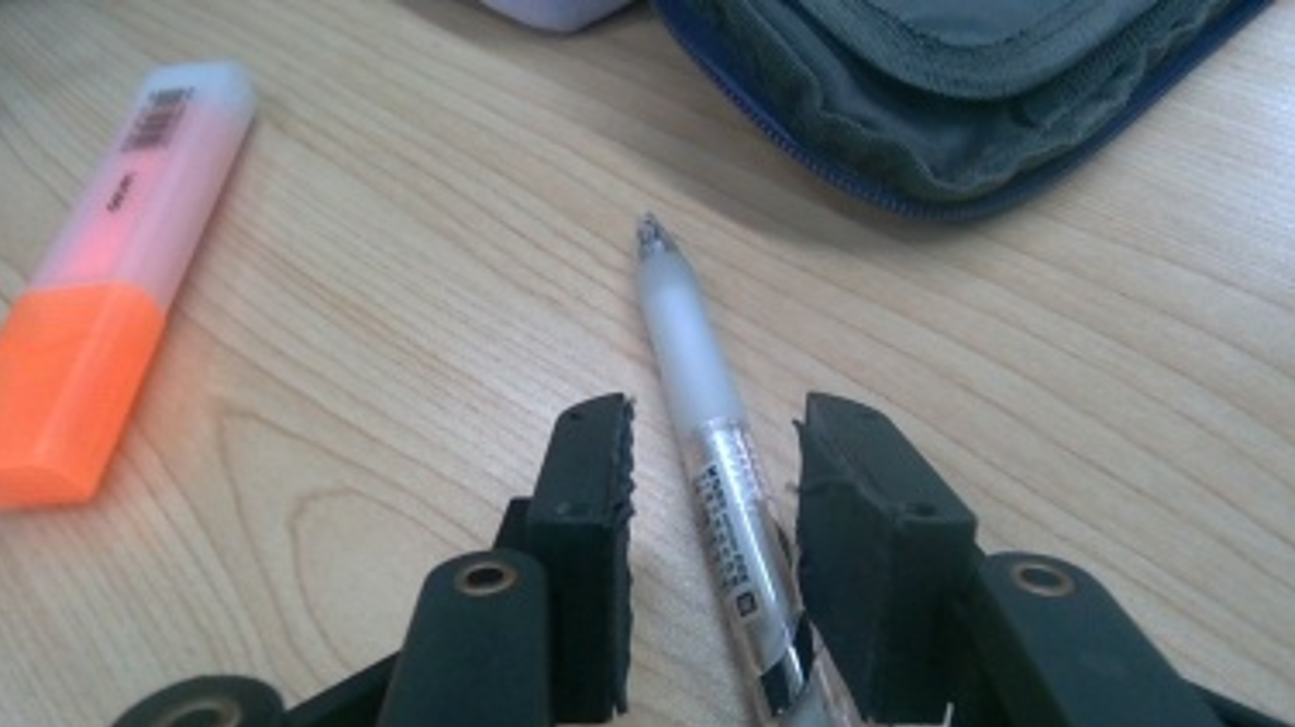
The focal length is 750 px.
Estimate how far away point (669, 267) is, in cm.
13.7
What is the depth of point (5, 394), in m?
0.123
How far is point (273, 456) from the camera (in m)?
0.131
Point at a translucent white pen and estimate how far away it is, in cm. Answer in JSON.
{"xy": [718, 456], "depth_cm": 11.4}
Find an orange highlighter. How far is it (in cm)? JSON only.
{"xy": [94, 287], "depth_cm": 13.6}
